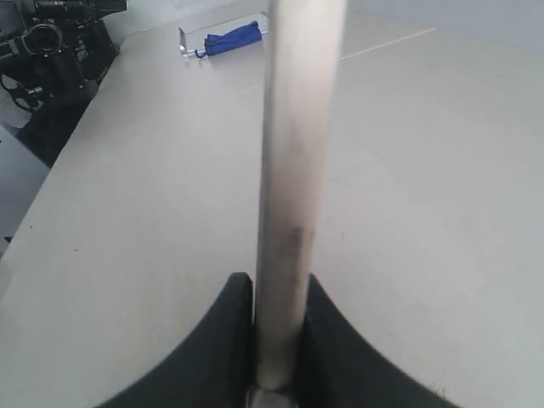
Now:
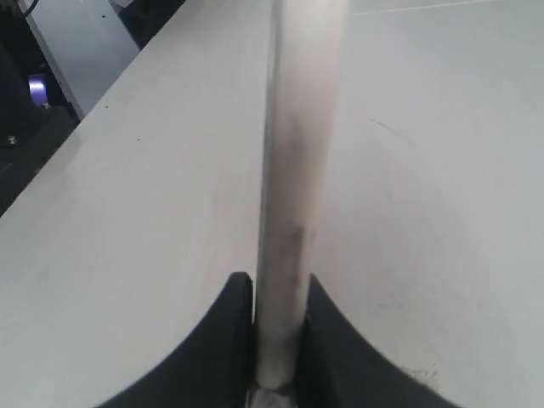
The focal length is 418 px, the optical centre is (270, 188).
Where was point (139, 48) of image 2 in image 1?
[48, 165]
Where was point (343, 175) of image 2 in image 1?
hidden
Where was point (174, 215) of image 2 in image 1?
[138, 315]
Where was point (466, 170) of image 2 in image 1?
[400, 194]
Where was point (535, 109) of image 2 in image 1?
[434, 129]
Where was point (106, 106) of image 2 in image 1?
[30, 227]
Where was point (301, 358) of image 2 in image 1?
on the gripper
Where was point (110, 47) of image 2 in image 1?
[14, 170]
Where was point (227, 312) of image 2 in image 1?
on the gripper
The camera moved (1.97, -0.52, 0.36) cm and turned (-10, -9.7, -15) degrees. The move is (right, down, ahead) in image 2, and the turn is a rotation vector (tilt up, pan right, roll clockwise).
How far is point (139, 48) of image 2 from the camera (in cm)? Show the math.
Match in image 1: (48, 165)
Lens distortion: small
With the camera's turn undone = (48, 165) rotated by (10, 9.7, 15) degrees = (147, 49)
Parallax in x = 147 - 139 = 8 px, too small to triangulate
Depth ≈ 120.7 cm
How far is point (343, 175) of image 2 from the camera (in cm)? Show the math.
Match in image 1: hidden, so can't triangulate
Depth ≈ 35.7 cm
